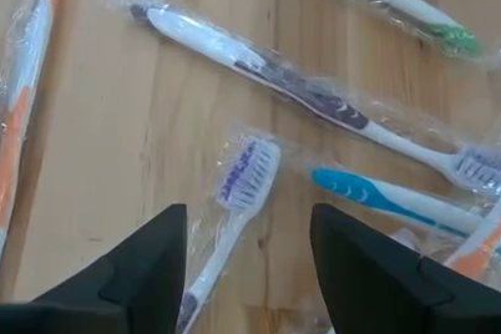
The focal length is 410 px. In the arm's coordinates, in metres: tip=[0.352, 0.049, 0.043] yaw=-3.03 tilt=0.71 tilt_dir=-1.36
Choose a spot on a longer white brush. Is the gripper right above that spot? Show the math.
Longer white brush: at (318, 101)
Going straight down, the gripper lands at: (257, 240)
Offset right in the picture ≈ 0.028 m
Offset up in the picture ≈ 0.057 m
Picture right, in the arm's axes = (cos(yaw), sin(yaw)) = (cos(-3.03), sin(-3.03)) = (-0.994, -0.111)
Picture up, in the arm's axes = (-sin(yaw), cos(yaw)) = (0.111, -0.994)
Move = offset right · picture right + offset up · picture up = 0.028 · (-0.994, -0.111) + 0.057 · (0.111, -0.994) = (-0.022, -0.060) m
New position = tip + move = (0.352, 0.049) + (-0.022, -0.060) = (0.330, -0.011) m
Distance to move = √((-0.022)² + (-0.060)²) = 0.064 m
Lined up (within 0.02 m)? 0.064 ≥ 0.02, so no
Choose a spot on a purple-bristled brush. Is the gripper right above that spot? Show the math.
Purple-bristled brush: at (248, 178)
Going straight down, the gripper lands at: (257, 240)
Offset right in the picture ≈ -0.003 m
Offset up in the picture ≈ 0.021 m
Picture right, in the arm's axes = (cos(yaw), sin(yaw)) = (cos(-3.03), sin(-3.03)) = (-0.994, -0.111)
Picture up, in the arm's axes = (-sin(yaw), cos(yaw)) = (0.111, -0.994)
Move = offset right · picture right + offset up · picture up = -0.003 · (-0.994, -0.111) + 0.021 · (0.111, -0.994) = (0.005, -0.021) m
New position = tip + move = (0.352, 0.049) + (0.005, -0.021) = (0.357, 0.028) m
Distance to move = √(0.005² + (-0.021)²) = 0.022 m
Lined up (within 0.02 m)? 0.022 ≥ 0.02, so no
